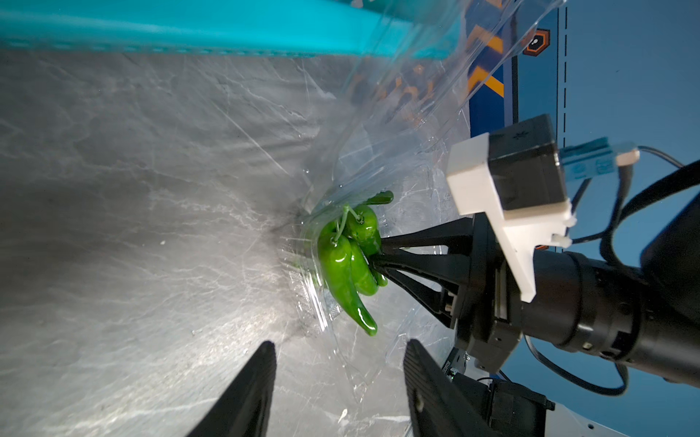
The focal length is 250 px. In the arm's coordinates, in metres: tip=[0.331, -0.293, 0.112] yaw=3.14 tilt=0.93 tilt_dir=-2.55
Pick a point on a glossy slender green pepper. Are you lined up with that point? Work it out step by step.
Glossy slender green pepper: pixel (363, 278)
Going straight down, the gripper lands at: (234, 298)
Error right in the image ~ 0.099 m
Error up in the image ~ -0.001 m
Image right, in the arm's axes = (cos(yaw), sin(yaw)) = (cos(3.14), sin(3.14)) = (-1.000, 0.002)
Image up, in the arm's axes = (-sin(yaw), cos(yaw)) = (-0.002, -1.000)
Move = error right * image right + error up * image up = 0.099 * (-1.000, 0.002) + (-0.001) * (-0.002, -1.000) = (-0.099, 0.001) m
Goal = tip + move = (0.331, -0.293) + (-0.099, 0.001) = (0.232, -0.292) m
Distance to move = sqrt((-0.099)**2 + 0.001**2) = 0.099 m
Lined up (within 0.02 m)? 0.099 >= 0.02, so no
